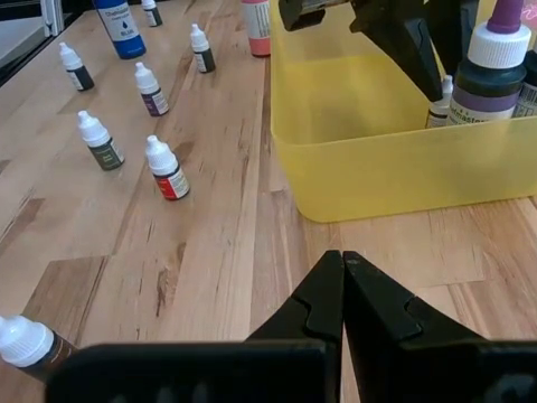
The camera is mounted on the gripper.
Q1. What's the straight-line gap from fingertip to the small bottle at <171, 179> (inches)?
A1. About 7.0 inches.

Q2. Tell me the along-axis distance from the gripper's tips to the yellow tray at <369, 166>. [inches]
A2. Estimated 3.5 inches.

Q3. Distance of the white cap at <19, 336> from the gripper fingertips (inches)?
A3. About 5.7 inches.

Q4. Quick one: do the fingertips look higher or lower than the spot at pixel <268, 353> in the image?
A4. In the image, the fingertips appear higher than the spot at pixel <268, 353>.

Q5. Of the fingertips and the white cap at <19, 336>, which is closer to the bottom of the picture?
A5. The white cap at <19, 336> is nearer the bottom of the picture than the fingertips.

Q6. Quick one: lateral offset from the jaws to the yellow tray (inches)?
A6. Roughly 0.9 inches to the right for the yellow tray.

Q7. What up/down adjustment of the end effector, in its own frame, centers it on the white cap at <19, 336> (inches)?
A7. For the arm to point straight at the white cap at <19, 336>, its up/down shift in the gripper frame is 2.0 inches down.

